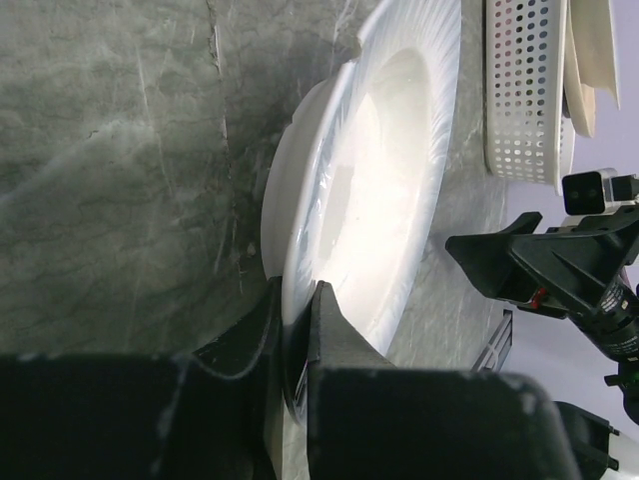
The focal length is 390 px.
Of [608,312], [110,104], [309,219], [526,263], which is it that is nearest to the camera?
[309,219]

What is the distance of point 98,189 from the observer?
0.128m

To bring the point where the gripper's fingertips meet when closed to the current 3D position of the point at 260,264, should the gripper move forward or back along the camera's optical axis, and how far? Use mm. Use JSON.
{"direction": "forward", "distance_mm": 43}

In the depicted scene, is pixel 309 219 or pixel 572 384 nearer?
pixel 309 219

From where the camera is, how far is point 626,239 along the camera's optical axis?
29.7 cm

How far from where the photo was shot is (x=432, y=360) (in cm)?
40.6

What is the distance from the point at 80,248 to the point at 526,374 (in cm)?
83.8

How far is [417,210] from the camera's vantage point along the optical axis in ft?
0.849

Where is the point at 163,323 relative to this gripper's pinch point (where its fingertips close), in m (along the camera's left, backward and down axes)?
(0.054, -0.002, 0.014)

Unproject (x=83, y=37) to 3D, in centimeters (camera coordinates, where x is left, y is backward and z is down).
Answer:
(7.4, -12.1, -6.4)

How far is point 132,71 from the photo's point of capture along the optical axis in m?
0.134

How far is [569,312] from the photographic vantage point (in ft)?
1.052

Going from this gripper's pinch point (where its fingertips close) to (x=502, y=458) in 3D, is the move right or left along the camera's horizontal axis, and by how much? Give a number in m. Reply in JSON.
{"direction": "right", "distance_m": 0.020}

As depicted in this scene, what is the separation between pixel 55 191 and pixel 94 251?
0.022 metres

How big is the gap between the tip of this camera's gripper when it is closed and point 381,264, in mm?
108

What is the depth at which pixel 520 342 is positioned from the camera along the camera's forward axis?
75.0 centimetres

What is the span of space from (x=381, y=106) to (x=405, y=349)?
0.222 m

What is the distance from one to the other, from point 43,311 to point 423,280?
1.018 ft

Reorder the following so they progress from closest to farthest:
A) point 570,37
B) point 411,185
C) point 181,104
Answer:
point 181,104, point 411,185, point 570,37

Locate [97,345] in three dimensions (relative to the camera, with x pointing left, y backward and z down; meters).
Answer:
(0.075, -0.132, 0.035)

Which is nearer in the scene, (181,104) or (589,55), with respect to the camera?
(181,104)

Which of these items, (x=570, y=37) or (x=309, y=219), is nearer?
(x=309, y=219)

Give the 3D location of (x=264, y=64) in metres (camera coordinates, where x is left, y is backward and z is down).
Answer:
(0.026, -0.184, -0.084)

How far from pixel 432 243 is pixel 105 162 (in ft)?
1.019

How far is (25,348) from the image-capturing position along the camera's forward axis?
0.377 feet

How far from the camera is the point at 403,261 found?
25.8 cm

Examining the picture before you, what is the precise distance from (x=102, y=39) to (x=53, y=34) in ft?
0.047
